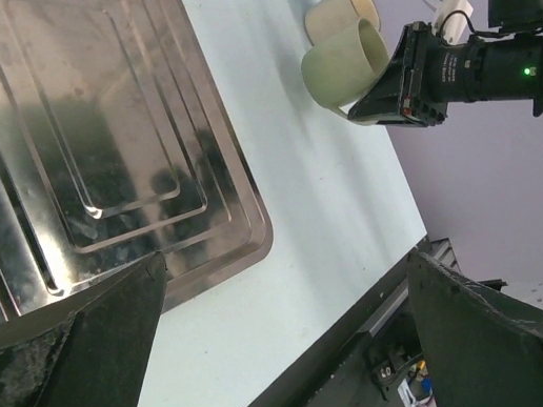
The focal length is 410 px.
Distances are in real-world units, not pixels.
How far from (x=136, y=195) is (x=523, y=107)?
654 millimetres

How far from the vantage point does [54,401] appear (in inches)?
3.21

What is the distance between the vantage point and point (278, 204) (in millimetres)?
467

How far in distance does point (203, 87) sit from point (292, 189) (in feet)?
0.504

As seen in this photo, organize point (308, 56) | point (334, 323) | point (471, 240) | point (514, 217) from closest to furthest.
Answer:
point (334, 323) → point (308, 56) → point (514, 217) → point (471, 240)

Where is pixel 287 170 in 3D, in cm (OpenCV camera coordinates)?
(2.0, -3.9, 49.9)

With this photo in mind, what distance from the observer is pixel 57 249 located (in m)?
0.284

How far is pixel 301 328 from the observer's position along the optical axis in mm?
433

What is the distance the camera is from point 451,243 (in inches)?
31.92

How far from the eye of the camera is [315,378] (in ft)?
1.403

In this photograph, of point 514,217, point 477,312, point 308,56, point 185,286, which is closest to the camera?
point 477,312

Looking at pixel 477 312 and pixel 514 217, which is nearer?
pixel 477 312

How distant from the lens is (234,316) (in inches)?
14.74

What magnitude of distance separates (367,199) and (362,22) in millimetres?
251

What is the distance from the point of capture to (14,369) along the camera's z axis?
7.1 cm

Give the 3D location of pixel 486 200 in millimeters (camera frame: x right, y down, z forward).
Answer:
(404, -6, 750)

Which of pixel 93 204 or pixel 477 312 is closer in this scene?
pixel 477 312

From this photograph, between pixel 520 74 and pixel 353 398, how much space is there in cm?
37.4

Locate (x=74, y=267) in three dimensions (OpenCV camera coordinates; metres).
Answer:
(-0.136, 0.044, 0.288)

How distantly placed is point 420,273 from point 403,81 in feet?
1.137

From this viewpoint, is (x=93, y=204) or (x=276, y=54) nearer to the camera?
(x=93, y=204)

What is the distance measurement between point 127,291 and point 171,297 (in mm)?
219

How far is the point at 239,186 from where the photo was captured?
0.427 meters
